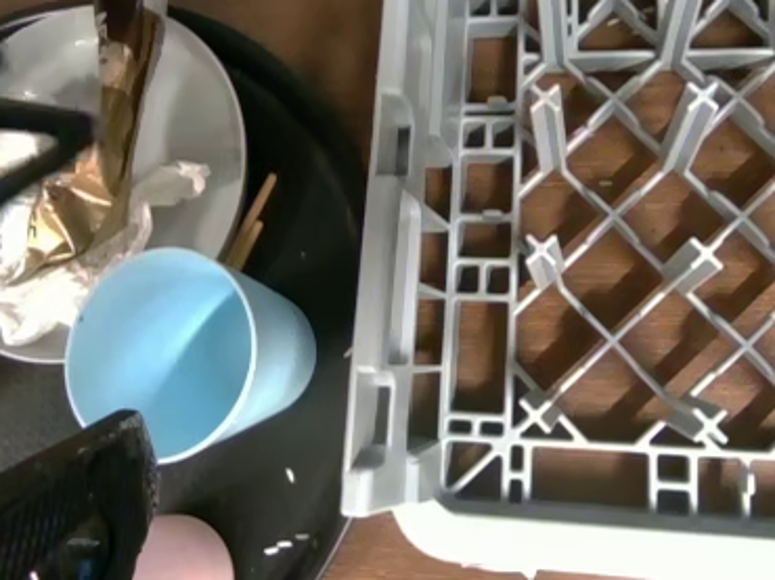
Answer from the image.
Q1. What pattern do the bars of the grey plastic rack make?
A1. a diagonal criss-cross lattice

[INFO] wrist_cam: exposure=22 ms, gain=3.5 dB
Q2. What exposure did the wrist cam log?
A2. 22 ms

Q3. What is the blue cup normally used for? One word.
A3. Drinking

Q4. What distance is the blue cup at column 174, row 350 from the camera at? No need to be exact.
A4. 0.29 meters.

Q5. How far would the fingers have to move in a straight line to touch the wrapper at column 118, row 99? No need to be exact.
A5. 0.29 meters.

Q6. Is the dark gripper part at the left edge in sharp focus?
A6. no, it's blurry

